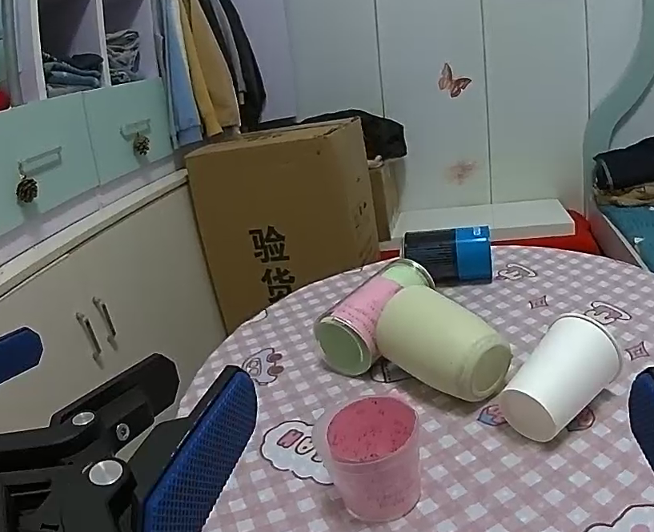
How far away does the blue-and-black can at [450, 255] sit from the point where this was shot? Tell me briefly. The depth is 0.582 m.
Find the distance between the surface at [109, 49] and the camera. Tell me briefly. The depth is 1.203 m.
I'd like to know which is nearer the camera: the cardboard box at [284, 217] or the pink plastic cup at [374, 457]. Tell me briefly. The nearer one is the pink plastic cup.
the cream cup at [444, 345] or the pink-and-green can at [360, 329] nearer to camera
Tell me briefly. The cream cup is closer.
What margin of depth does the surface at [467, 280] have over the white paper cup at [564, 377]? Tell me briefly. 0.285 m farther.
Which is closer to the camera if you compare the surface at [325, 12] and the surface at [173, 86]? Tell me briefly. Going with the surface at [173, 86].
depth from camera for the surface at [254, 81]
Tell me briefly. 1.689 m.
